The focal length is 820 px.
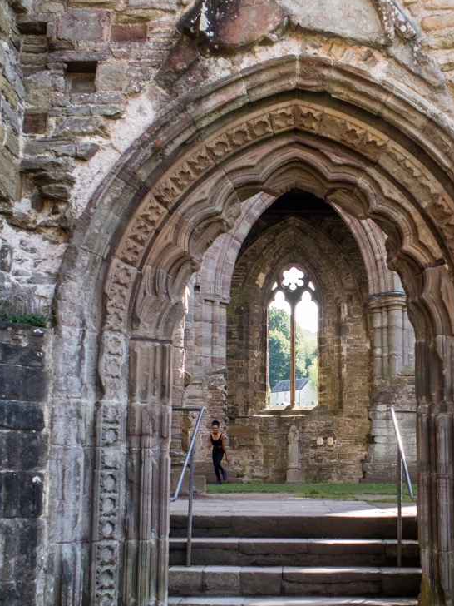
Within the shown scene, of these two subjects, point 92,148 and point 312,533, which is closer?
point 92,148

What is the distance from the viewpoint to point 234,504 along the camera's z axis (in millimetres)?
7834

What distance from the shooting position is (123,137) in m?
4.92

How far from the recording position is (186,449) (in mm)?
11623

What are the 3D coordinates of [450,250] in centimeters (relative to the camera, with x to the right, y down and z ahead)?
(134, -32, 488)

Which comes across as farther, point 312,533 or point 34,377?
point 312,533

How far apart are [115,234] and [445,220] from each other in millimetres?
1959

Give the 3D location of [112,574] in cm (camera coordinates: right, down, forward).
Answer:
(-63, 151, 462)

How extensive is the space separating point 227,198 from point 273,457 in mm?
11631

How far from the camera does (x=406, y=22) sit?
4.90 metres

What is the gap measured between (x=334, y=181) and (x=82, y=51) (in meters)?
1.72

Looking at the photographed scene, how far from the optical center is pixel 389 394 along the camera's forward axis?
48.3 feet

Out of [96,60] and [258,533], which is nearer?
[96,60]

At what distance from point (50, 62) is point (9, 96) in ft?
1.33

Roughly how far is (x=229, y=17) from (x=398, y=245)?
1.71 m

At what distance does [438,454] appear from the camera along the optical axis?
4.77m

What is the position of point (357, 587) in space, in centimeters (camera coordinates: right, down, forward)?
(89, 194, 556)

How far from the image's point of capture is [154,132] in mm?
4874

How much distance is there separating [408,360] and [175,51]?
36.2 ft

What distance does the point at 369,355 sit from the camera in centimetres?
1572

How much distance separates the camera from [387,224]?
5155 millimetres
